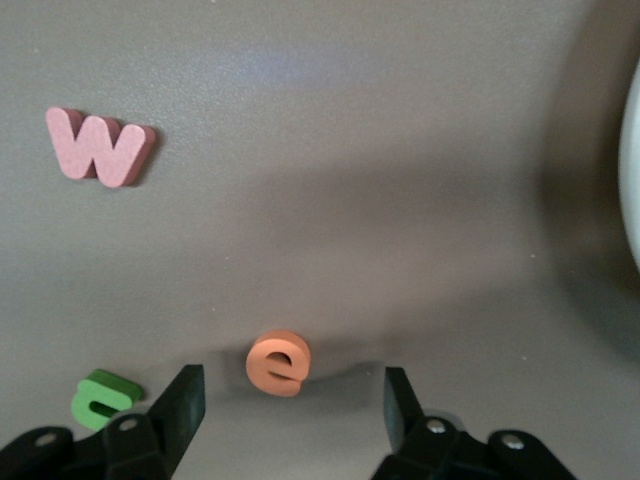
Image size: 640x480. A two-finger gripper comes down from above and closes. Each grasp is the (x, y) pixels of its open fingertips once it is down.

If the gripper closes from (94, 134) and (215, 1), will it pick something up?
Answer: No

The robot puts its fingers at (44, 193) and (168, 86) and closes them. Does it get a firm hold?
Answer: Yes

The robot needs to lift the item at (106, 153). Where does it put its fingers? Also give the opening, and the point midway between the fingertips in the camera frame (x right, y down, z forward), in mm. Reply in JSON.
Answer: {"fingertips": [[98, 210], [107, 85]], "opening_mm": 46, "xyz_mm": [-82, -34, 143]}

